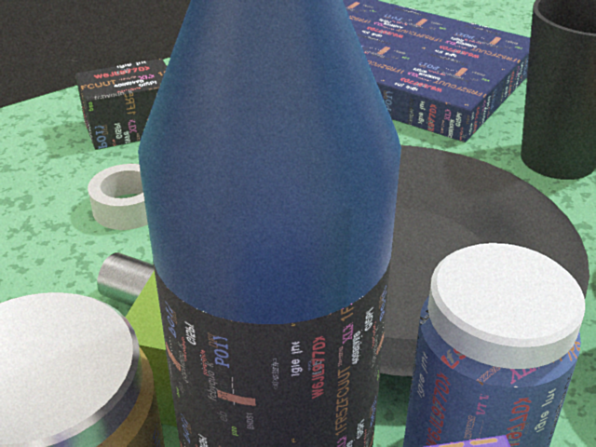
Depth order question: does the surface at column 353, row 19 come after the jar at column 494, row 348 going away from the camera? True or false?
true
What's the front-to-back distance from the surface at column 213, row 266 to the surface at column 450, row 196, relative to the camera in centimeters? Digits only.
29.8
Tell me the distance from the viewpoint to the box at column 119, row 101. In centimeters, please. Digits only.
55.6
